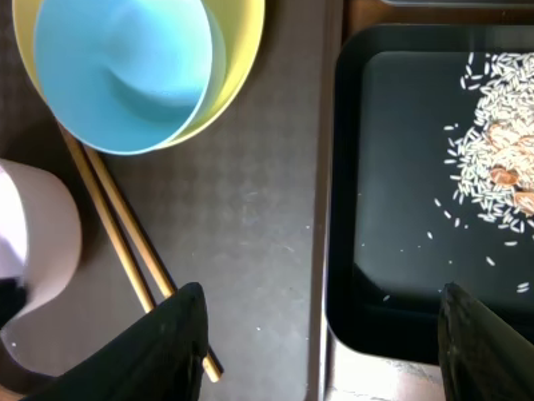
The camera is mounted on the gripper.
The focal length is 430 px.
The up/down offset of the glossy light blue bowl at (122, 31) from the tool axis, in the tool frame, is 3.0 cm up.
To center on the black tray at (399, 96), the arm must translate right.
The side-to-side move that centers the gripper on the glossy light blue bowl at (122, 31) is 13.7 cm to the left.
Moving straight along its axis, the tool tip reaches the level of the black tray at (399, 96) after 18.7 cm.
The left/right gap between the gripper fingers and the small white cup at (6, 225) measures 24.9 cm to the left.
